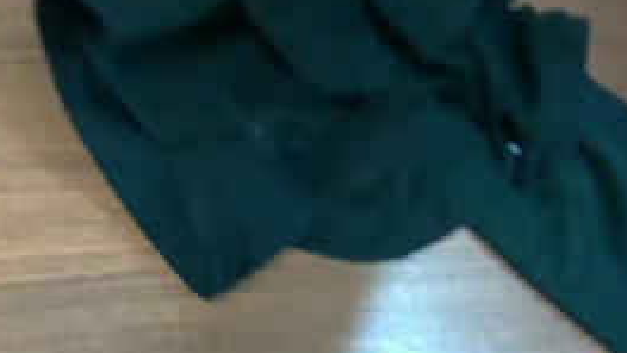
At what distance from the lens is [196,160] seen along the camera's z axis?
1.211 ft

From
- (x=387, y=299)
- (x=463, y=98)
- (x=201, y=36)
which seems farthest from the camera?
(x=463, y=98)

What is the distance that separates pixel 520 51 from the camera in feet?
1.723

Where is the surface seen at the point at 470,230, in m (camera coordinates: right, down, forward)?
(0.094, 0.034, 0.491)

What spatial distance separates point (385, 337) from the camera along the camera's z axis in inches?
17.09

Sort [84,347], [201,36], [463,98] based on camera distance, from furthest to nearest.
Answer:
[463,98], [201,36], [84,347]

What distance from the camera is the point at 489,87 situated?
50.6 cm

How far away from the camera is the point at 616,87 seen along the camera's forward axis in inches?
24.02

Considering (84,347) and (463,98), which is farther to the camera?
(463,98)

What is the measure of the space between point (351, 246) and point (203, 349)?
4.17 inches

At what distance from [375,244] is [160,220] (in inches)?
5.31

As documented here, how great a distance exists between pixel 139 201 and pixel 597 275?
328mm

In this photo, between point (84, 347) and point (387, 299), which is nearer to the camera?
point (84, 347)

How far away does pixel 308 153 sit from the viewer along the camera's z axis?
0.422 meters

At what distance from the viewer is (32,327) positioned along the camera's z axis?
0.326 metres

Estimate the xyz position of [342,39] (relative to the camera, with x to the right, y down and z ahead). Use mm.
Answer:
(14, -75, 445)

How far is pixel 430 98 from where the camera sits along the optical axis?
1.572 ft

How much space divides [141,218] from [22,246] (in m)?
0.056

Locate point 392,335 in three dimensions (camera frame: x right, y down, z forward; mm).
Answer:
(43, 89, 437)

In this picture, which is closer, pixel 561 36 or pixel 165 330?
pixel 165 330

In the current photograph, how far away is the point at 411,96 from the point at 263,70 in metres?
0.096

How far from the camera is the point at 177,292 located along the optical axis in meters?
0.371

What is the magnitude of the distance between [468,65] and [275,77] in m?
0.137
